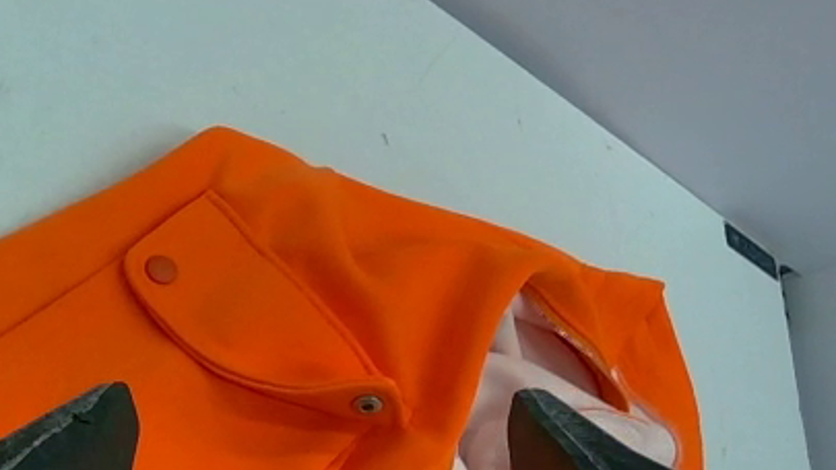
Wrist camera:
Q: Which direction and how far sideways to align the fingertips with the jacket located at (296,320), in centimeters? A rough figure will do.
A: My estimate is 2 centimeters to the left.
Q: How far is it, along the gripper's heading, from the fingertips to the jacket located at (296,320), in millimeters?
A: Roughly 175 millimeters.
